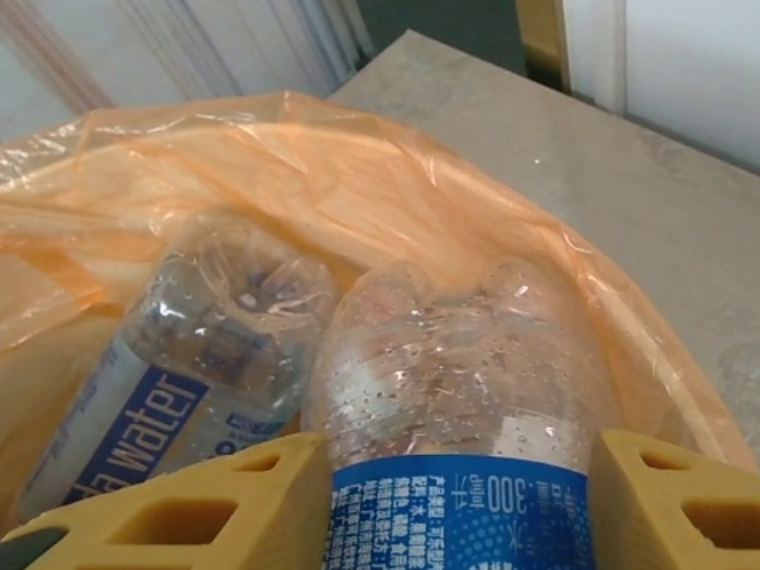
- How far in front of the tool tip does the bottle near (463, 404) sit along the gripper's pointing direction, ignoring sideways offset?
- About 0.3 in
